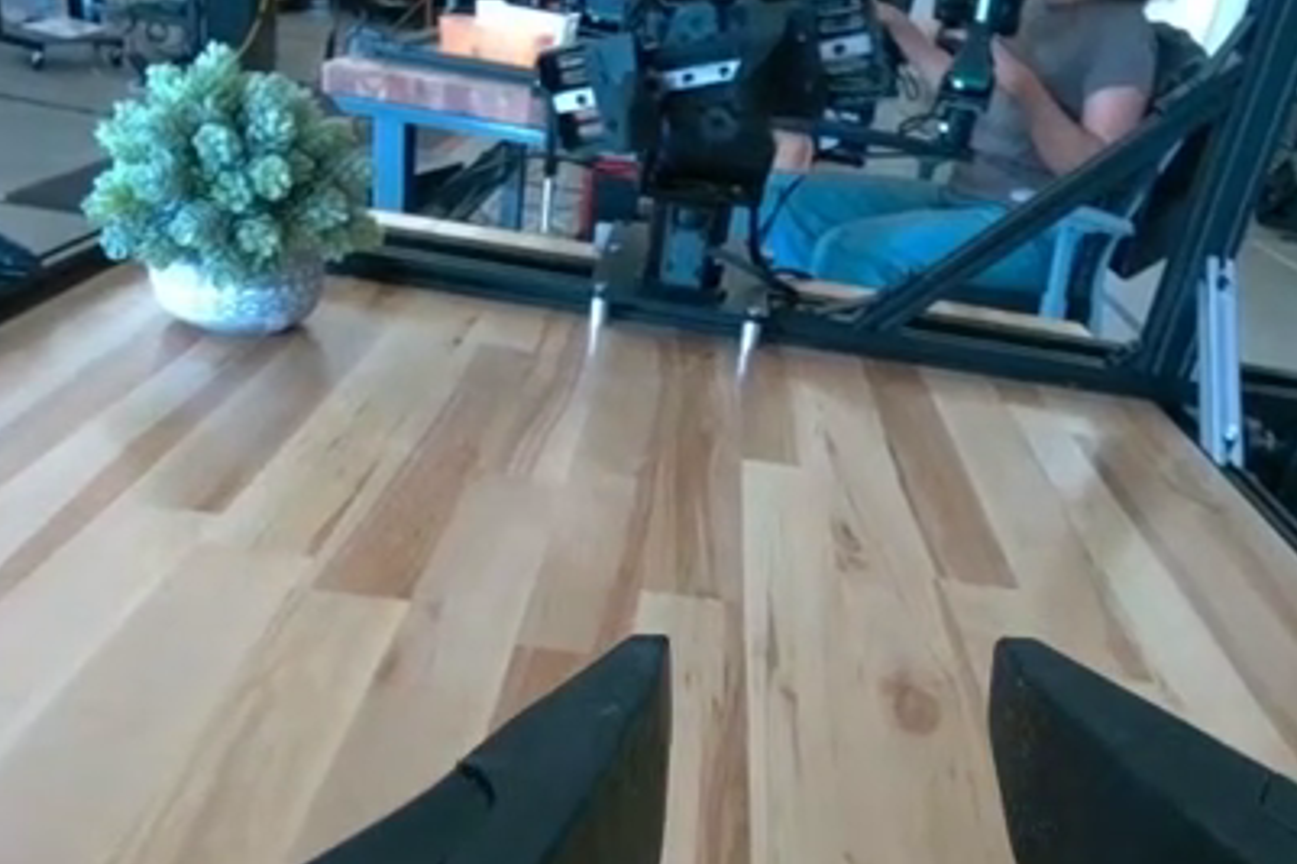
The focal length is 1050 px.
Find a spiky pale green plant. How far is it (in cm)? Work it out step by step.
Position in the image: (224, 195)
Edges: (86, 201), (355, 131)
Apparent size = √((355 - 86)² + (201 - 131)²) = 278 px
Actual size ≈ 14.3 cm
Depth = focal length × actual size / apparent size = 1050 × 14.3 / 278 = 54.0 cm
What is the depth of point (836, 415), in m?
0.66
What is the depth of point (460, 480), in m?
0.51
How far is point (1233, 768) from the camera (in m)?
0.08
